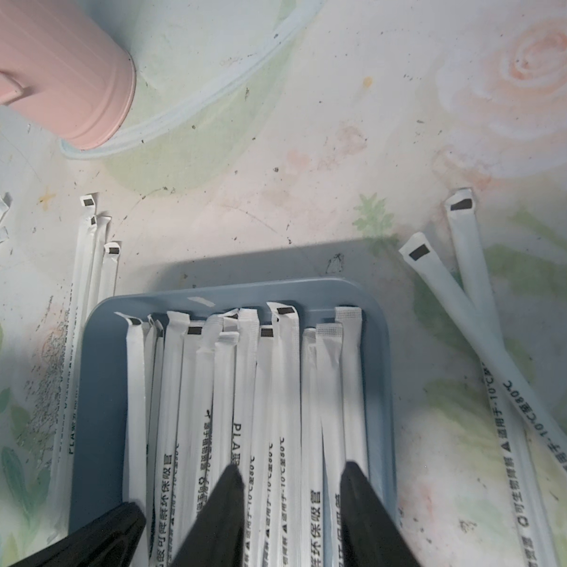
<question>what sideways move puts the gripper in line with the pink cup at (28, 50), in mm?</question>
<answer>169 mm to the left</answer>
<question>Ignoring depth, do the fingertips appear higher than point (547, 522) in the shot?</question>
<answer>yes</answer>
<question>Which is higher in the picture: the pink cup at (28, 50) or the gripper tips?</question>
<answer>the pink cup at (28, 50)</answer>
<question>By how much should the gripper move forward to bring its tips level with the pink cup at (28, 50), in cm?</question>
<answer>approx. 19.0 cm</answer>
